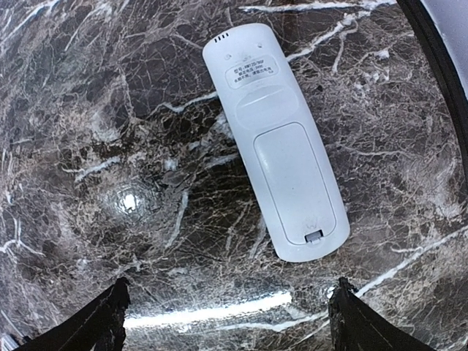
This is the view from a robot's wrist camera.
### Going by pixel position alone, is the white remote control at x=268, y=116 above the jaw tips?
Yes.

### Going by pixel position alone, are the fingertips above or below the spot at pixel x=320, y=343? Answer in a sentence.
In the photo, the fingertips are above the spot at pixel x=320, y=343.

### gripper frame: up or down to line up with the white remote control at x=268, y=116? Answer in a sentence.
In gripper coordinates, the vertical direction toward the white remote control at x=268, y=116 is up.

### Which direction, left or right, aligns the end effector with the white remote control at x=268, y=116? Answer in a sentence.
To grasp the white remote control at x=268, y=116, the jaws have to slide right.

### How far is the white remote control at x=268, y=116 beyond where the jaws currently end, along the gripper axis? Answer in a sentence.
Projected onto the approach axis, the distance from the fingertips to the white remote control at x=268, y=116 comes to 0.062m.

